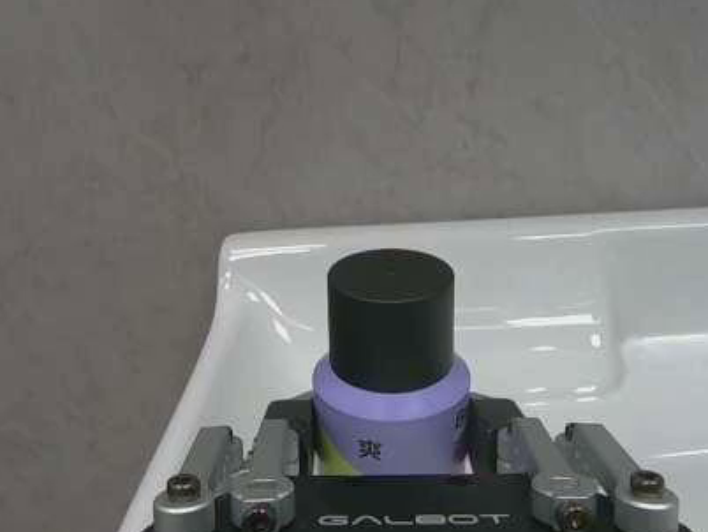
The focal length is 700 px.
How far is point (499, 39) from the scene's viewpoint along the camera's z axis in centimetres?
35.8

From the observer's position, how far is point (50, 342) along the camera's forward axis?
0.44 meters

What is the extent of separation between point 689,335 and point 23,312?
0.40 meters

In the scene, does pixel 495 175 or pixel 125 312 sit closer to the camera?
pixel 495 175

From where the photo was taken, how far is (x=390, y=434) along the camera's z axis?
0.19 meters

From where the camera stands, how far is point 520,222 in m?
0.39

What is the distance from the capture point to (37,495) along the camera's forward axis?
0.50 m

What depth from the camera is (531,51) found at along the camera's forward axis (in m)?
0.36

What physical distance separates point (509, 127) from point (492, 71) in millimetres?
32

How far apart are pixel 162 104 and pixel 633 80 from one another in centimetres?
25.3

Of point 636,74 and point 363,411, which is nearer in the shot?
point 363,411

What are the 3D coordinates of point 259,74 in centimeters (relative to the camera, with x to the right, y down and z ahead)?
(-5.0, -10.2, 37.0)

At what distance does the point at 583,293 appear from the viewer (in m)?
0.37

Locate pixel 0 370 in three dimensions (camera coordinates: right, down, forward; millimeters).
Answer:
(-232, 69, 454)

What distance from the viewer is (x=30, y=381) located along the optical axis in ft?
1.50

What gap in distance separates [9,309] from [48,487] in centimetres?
14.4

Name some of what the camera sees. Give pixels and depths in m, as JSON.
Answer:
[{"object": "black cap", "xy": [390, 377], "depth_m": 0.189}]

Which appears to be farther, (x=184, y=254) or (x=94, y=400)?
(x=94, y=400)
